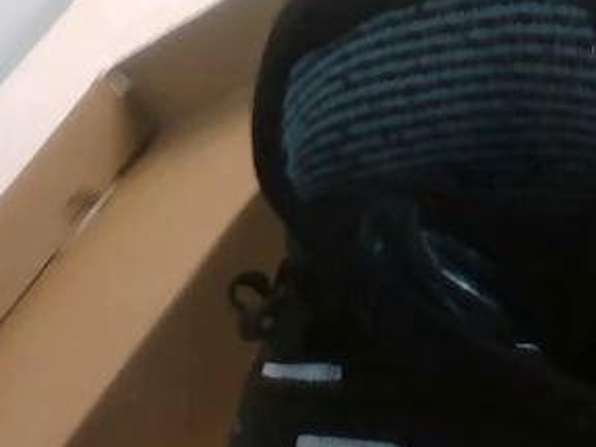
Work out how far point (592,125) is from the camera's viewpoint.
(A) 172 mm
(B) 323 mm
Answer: A
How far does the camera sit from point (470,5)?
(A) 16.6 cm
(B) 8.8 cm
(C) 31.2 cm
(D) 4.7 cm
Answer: A
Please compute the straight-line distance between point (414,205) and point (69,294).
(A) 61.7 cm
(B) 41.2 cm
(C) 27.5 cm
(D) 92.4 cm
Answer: B
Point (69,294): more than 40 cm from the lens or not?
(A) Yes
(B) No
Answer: A
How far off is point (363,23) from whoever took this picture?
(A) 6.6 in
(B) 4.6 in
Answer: A
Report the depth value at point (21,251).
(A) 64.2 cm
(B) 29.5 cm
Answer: A
